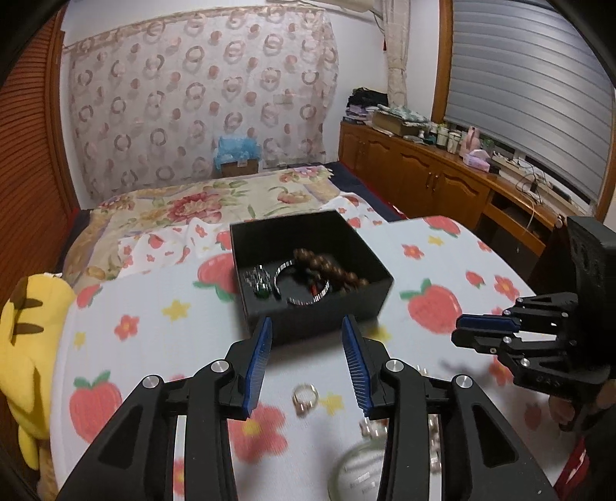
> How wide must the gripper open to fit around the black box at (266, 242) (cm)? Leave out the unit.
15.1
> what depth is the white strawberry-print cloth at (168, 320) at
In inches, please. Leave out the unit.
8.4
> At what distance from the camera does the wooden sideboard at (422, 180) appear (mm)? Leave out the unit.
1363
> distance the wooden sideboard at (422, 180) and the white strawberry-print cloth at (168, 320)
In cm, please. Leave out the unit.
158.1
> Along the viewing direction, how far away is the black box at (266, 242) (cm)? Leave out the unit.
27.3
